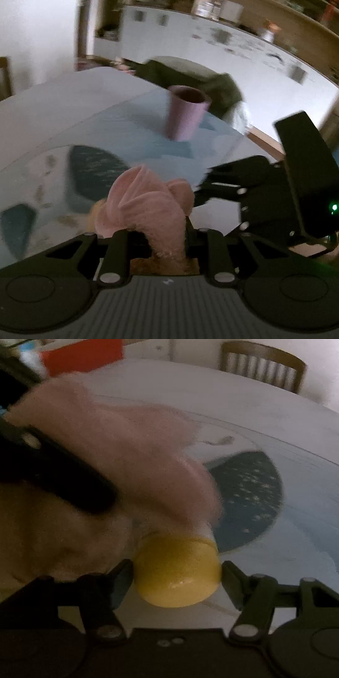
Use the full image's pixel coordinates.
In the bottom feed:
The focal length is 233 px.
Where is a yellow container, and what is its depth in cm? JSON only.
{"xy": [177, 572], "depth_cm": 12.3}
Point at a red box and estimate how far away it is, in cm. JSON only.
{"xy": [84, 354], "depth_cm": 52.6}
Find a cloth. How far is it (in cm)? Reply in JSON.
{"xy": [121, 448], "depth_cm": 8.8}
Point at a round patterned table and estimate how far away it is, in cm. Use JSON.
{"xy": [292, 423], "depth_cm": 39.9}
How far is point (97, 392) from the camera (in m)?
0.463
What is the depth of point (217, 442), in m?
0.334
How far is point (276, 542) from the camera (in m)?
0.225
